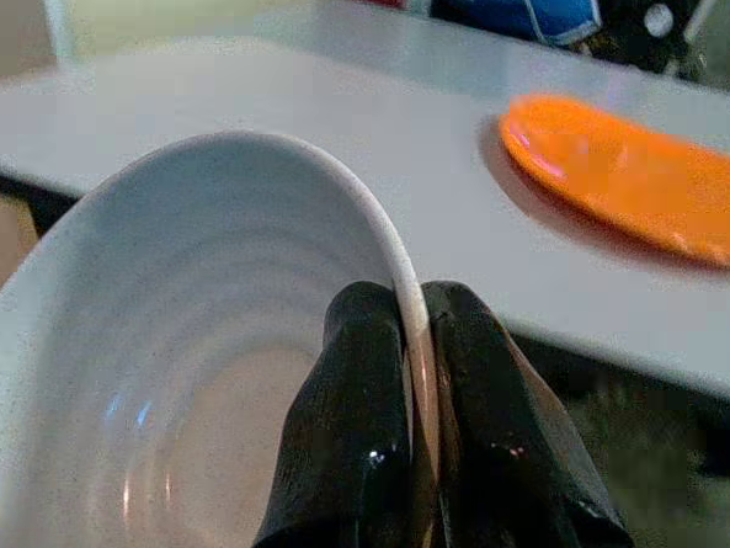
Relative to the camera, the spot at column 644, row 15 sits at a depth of 100.2 centimetres.
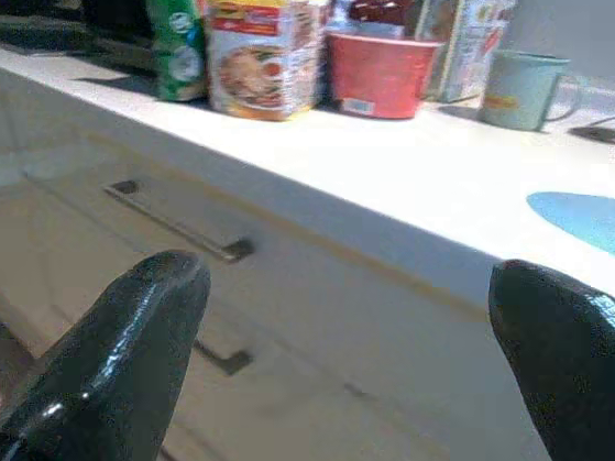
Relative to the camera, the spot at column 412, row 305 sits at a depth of 28.9 centimetres.
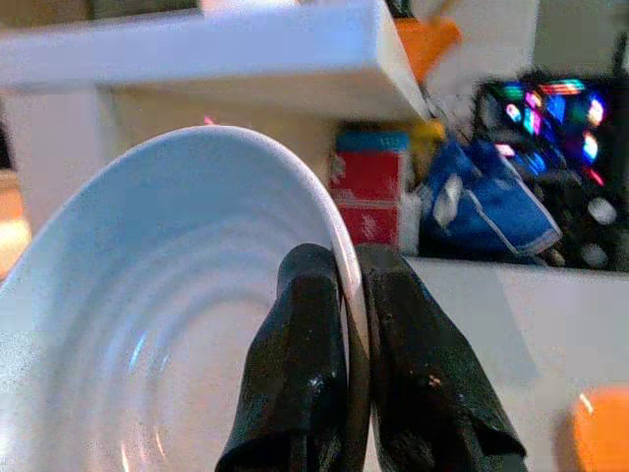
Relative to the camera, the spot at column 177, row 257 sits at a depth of 16.0 centimetres.
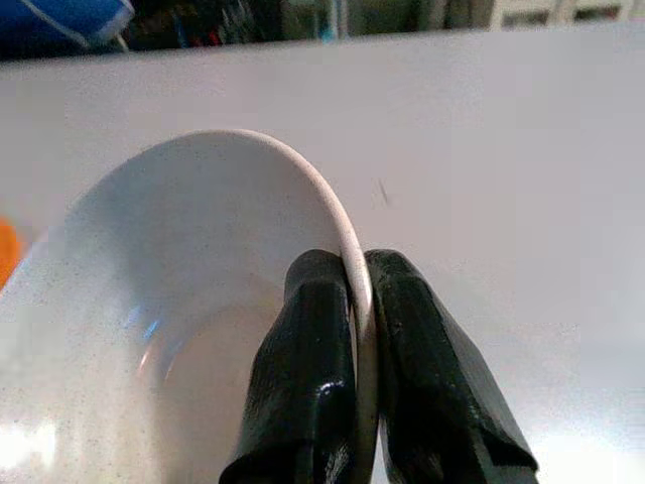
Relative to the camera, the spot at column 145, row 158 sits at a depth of 14.4 centimetres.
